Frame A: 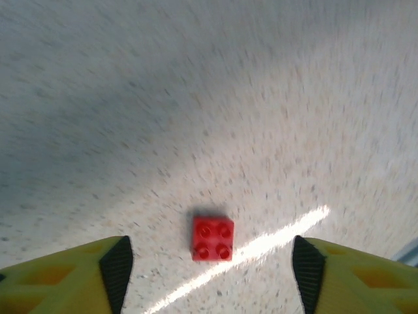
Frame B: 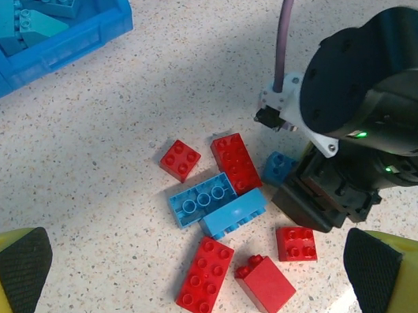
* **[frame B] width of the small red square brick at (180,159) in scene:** 3.2 cm
